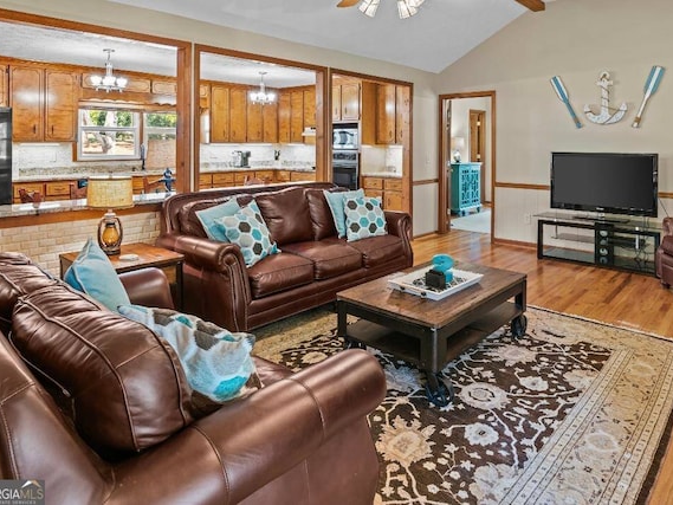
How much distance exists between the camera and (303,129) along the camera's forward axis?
9.37m

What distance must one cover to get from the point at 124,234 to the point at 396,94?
189 inches

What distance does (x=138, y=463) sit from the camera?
3.76 ft

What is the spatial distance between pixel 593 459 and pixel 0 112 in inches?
248

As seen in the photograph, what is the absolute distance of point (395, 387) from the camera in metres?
2.94

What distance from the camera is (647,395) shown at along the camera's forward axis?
9.19ft

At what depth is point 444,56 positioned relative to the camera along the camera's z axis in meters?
7.09

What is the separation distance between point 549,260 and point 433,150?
2553 millimetres

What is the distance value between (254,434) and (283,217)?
327 cm

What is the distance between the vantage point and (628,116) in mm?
5881

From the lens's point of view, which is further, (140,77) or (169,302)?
(140,77)

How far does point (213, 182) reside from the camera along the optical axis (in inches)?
339

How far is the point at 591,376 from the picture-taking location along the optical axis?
305cm

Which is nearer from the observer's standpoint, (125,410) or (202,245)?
(125,410)

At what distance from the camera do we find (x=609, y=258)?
5750 mm

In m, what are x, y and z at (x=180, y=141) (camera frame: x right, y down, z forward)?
(-1.37, -0.98, 4.57)

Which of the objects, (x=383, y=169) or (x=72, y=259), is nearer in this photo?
(x=72, y=259)

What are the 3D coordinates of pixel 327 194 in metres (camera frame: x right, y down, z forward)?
(-0.09, -0.55, 4.88)

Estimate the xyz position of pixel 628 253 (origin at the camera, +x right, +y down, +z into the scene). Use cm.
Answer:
(343, 1, 600)

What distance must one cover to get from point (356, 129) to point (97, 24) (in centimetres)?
450

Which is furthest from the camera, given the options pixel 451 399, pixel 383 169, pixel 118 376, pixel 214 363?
pixel 383 169

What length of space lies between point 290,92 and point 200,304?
660cm

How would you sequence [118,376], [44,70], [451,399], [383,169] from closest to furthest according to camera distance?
[118,376], [451,399], [44,70], [383,169]
